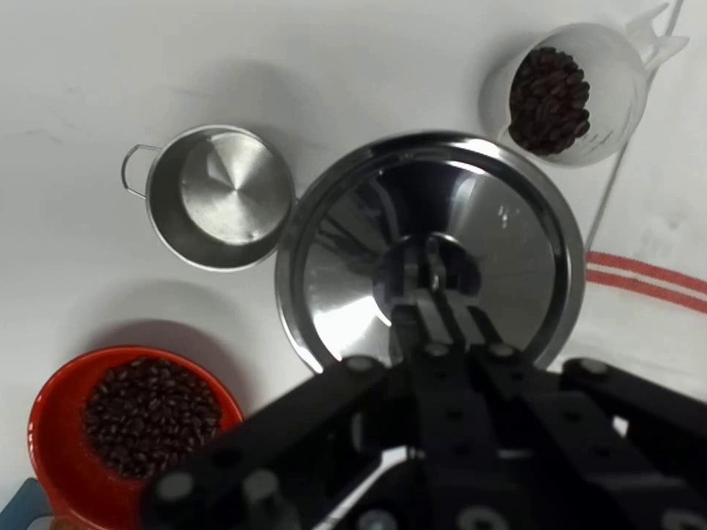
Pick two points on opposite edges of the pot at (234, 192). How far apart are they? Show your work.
Actual size: about 9.6 cm
Opposite edges: (150, 219), (292, 176)
Size in the image = sqrt((292 - 150)^2 + (219 - 176)^2) = 148 px
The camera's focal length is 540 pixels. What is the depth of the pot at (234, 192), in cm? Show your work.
Depth = focal length * actual size / size in the image = 540 * 9.6 / 148 = 35.0 cm
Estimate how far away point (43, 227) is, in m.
0.416
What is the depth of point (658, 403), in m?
0.111
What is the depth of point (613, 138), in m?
0.335
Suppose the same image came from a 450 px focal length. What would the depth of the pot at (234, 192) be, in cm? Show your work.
Depth = focal length * actual size / size in the image = 450 * 9.6 / 148 = 29.2 cm
